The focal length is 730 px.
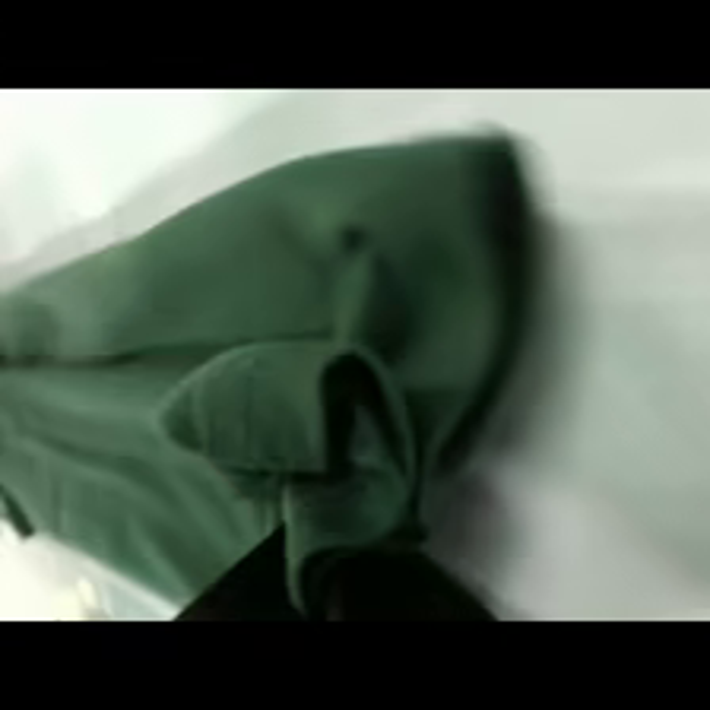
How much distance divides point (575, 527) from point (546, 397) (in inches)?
1.20

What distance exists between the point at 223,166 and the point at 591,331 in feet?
0.376

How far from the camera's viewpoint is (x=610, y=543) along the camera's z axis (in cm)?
15.2

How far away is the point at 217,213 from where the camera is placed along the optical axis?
20.7cm

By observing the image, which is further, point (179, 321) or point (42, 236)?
point (42, 236)

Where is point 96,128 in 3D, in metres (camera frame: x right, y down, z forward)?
(-0.073, -0.092, 0.252)

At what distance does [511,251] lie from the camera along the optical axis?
0.470ft

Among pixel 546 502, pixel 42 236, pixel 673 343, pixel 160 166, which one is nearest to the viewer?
pixel 673 343

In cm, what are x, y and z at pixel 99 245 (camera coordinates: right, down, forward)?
(-8.0, -5.7, 28.0)

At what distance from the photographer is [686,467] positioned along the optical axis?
131 mm

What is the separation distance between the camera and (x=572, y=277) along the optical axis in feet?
0.442

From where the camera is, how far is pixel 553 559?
0.545 feet

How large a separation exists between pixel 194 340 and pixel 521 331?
0.117 m

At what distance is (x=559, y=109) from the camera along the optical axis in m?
0.123

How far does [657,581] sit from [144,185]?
0.189 meters

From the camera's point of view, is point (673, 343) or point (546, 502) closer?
point (673, 343)

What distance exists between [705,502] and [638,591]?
0.029 metres

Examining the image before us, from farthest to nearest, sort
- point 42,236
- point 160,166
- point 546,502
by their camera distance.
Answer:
point 42,236 → point 160,166 → point 546,502

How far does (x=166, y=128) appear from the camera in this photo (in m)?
0.218

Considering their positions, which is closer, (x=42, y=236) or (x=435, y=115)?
(x=435, y=115)

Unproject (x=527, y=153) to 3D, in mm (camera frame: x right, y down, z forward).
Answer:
(40, -44, 133)

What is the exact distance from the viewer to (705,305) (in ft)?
0.381
